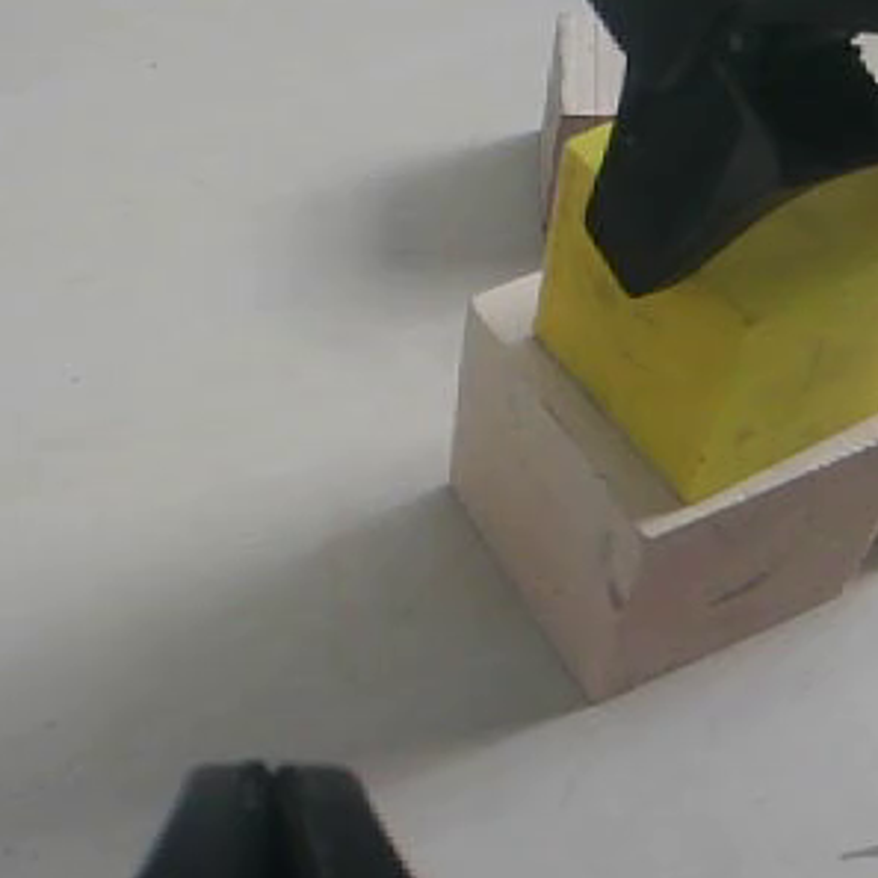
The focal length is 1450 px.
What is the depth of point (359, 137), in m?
0.512
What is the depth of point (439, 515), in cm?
41.8
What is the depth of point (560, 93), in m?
0.452
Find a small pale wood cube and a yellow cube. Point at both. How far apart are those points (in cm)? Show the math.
Small pale wood cube: pixel (640, 580), depth ≈ 33.3 cm
Yellow cube: pixel (796, 332), depth ≈ 28.3 cm
Gap in the image plane ≈ 5.4 cm
Depth gap = 33.3 - 28.3 = 5.0 cm
Distance = sqrt(gap in the image plane^2 + depth gap^2) = sqrt(5.4^2 + 5.0^2) = 7.4 cm
